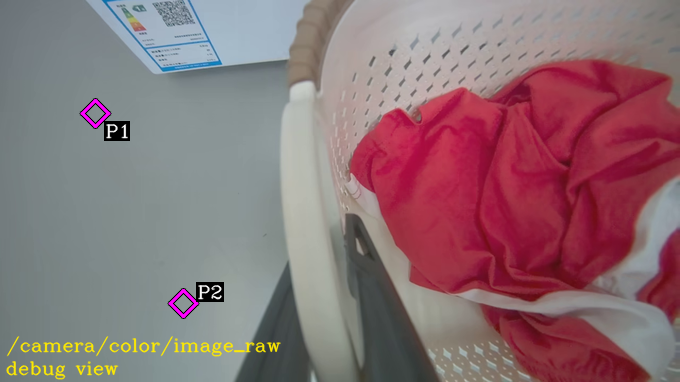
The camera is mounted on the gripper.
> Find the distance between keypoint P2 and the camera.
About 20.6 cm
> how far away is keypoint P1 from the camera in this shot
About 20.9 cm
